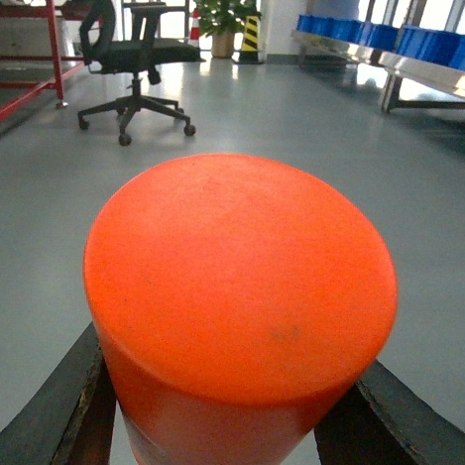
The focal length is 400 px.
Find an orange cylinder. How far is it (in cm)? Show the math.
Location: (241, 284)
Opposite edges: (90, 309), (396, 309)
Apparent span = 396 - 90 = 306 px
Real span ≈ 4.7 cm
Depth = focal length * real span / apparent span = 400 * 4.7 / 306 = 6.1 cm
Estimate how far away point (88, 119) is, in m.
2.344
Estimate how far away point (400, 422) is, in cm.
6.4
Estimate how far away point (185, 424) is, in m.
0.065
